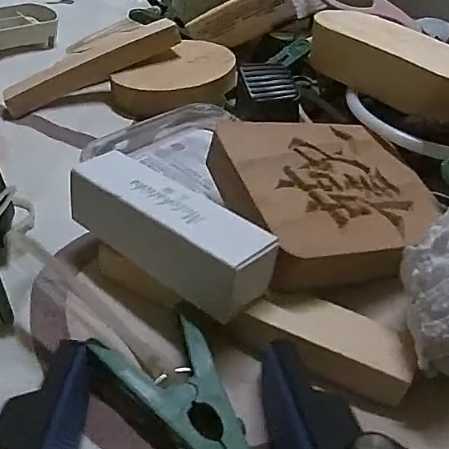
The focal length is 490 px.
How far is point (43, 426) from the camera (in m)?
0.087
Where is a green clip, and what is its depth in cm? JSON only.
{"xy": [196, 413], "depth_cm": 11.0}
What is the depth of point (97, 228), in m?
0.149
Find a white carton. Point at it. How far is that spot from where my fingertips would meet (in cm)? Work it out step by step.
Where the fingertips would meet: pixel (170, 358), depth ≈ 13.1 cm
White carton: pixel (196, 246), depth ≈ 12.1 cm
Ahead = object depth - fingertip depth = 12.1 - 13.1 = -1.0 cm
Right of the fingertips ≈ 0.6 cm
Down from the fingertips ≈ -3.1 cm
Total distance = √(ahead² + right² + down²) = √((-1.0)² + 0.6² + (-3.1)²) = 3.3 cm
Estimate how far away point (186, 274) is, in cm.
12.6
